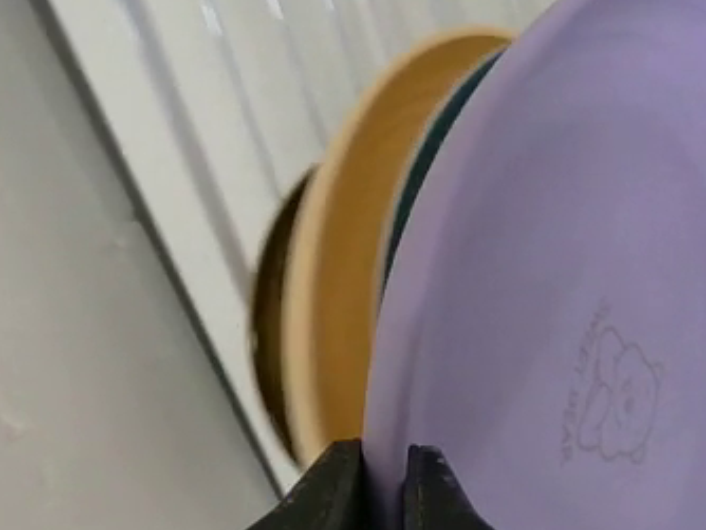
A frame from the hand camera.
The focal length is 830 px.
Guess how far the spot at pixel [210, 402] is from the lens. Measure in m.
0.617 meters.
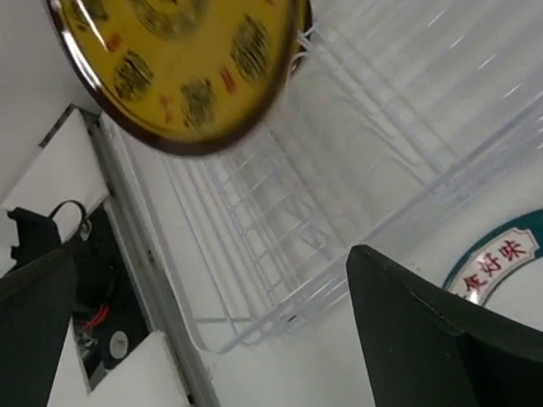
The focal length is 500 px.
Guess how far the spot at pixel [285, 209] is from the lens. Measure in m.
0.467 meters.
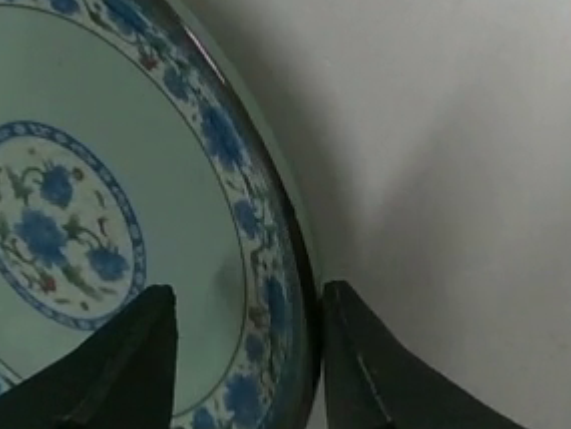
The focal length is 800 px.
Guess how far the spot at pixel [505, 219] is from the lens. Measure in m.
0.137 meters.
